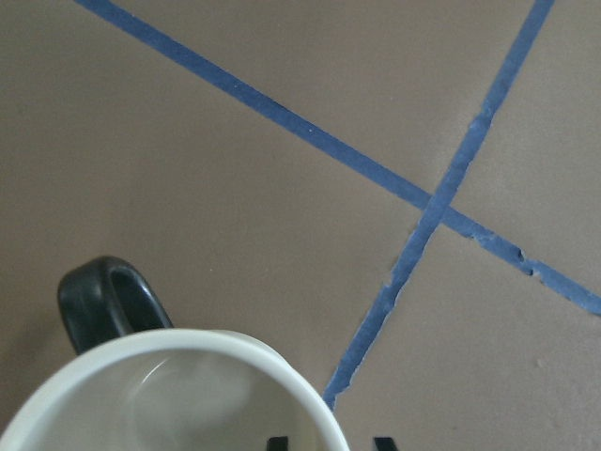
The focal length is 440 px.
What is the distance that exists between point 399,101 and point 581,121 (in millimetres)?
101

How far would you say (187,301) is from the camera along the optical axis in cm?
20.1

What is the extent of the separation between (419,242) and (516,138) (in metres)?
0.078

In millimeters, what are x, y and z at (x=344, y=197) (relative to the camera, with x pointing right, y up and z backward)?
(21, 15, -216)

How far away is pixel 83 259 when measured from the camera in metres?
0.200

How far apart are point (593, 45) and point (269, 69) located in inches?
7.21

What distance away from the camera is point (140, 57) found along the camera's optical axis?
219 millimetres

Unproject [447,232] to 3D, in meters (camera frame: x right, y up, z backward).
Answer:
(0.073, -0.002, -0.218)

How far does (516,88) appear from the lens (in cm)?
23.5

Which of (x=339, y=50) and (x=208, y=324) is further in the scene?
(x=339, y=50)

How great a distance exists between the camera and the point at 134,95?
0.708 ft

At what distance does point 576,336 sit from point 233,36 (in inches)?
9.02

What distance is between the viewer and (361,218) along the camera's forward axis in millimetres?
215

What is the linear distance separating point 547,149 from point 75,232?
0.240 m

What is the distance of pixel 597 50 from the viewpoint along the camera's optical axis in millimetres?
243

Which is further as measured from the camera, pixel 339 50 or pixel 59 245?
pixel 339 50

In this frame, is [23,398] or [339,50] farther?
[339,50]

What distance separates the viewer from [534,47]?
240mm

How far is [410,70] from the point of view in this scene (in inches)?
9.09

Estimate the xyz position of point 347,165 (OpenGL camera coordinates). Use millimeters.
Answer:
(24, 31, -219)

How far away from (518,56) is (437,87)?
52mm
